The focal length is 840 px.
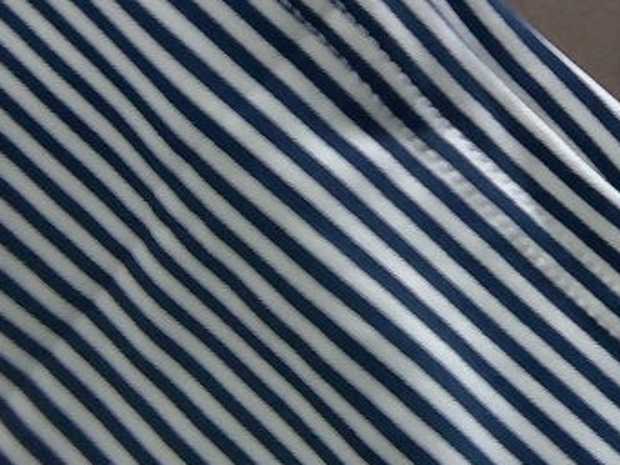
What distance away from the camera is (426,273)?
0.15 m

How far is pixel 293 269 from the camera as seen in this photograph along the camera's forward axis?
6.10 inches

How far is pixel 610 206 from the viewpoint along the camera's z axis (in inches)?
5.81

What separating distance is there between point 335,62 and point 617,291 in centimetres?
6.6

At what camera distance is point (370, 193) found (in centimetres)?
15.4

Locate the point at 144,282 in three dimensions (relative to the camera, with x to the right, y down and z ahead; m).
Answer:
(-0.030, 0.009, 0.164)

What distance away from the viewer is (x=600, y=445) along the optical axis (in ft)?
0.49

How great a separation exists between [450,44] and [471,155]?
21 millimetres

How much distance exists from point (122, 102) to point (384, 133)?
4.9 centimetres

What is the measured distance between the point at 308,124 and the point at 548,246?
0.163ft

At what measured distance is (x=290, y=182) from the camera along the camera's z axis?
15.4cm

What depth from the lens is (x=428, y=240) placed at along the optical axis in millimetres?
154

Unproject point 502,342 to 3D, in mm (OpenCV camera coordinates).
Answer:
(35, 20, 152)

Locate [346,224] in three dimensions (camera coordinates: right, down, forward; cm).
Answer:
(0.7, -0.1, 15.3)

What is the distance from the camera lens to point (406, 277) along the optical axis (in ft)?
0.50

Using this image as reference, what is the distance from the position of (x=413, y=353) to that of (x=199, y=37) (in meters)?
0.07

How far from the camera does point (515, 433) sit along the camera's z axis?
0.15 m

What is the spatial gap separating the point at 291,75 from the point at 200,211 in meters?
0.03
